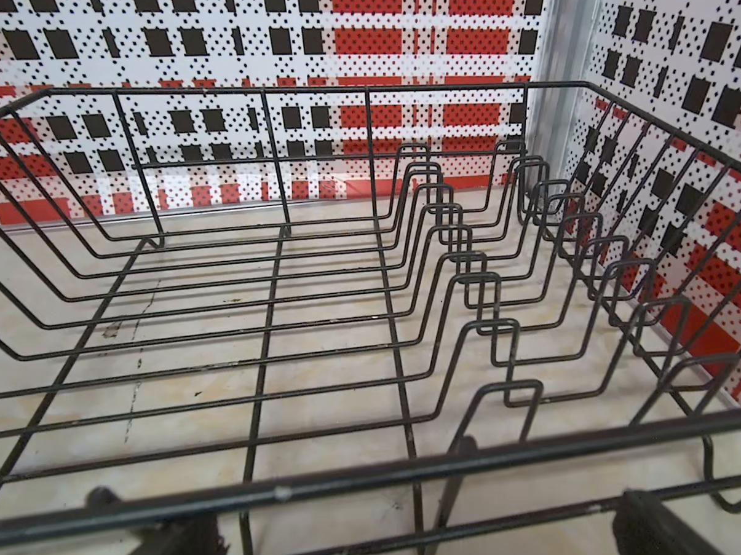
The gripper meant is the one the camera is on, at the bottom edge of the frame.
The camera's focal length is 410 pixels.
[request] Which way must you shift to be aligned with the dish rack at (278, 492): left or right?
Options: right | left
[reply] left
